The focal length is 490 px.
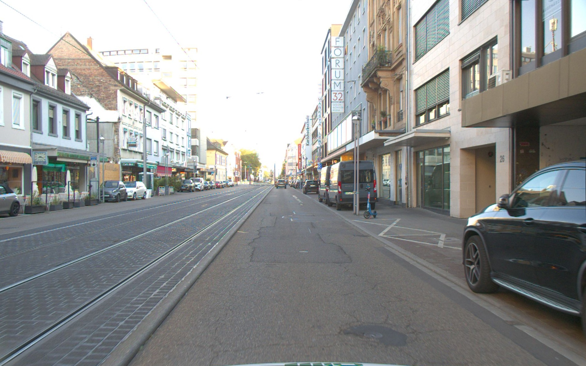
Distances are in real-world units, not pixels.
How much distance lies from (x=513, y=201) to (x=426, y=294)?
5.56 ft

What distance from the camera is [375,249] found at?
37.6 feet

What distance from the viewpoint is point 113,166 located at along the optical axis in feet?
156

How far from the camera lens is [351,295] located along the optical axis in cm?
662

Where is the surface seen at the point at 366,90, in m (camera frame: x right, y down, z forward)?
(4.83, -6.06, 34.79)

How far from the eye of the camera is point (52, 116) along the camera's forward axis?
35.6 metres

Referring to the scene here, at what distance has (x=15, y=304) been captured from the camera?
19.0 ft

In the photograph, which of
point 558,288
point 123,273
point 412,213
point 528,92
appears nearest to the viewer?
point 558,288

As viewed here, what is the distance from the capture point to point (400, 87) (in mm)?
29322

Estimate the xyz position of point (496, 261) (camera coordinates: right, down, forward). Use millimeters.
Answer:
(2584, 1011, 6402)

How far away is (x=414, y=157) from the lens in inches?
1010

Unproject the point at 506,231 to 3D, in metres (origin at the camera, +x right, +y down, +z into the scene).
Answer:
(2.52, 0.60, 5.97)

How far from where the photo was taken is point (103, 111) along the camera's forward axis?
4975 cm

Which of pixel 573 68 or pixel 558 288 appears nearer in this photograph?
pixel 558 288

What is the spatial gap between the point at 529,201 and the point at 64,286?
19.8 ft

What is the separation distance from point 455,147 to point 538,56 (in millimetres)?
6725

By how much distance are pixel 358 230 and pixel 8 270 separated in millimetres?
10480

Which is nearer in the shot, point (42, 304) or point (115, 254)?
point (42, 304)

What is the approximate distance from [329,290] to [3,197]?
19.8 metres

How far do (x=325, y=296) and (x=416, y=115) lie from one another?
20.4m

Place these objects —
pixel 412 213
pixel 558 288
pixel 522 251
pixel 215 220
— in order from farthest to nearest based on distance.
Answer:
pixel 412 213
pixel 215 220
pixel 522 251
pixel 558 288

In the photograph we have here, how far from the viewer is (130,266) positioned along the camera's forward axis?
8281 millimetres

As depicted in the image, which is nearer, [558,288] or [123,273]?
[558,288]
